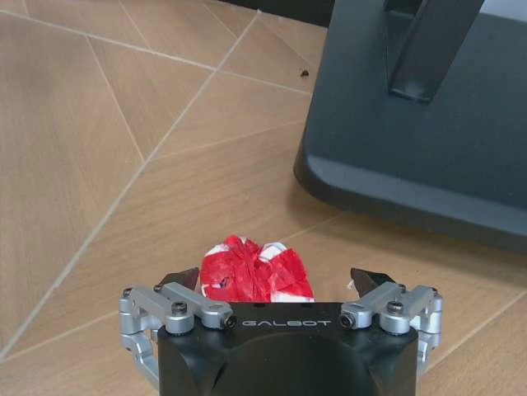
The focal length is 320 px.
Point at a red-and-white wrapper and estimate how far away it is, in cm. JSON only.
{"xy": [242, 271], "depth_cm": 22.5}
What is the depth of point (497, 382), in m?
0.235
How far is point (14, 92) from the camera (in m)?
0.369
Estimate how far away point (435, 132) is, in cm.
26.9
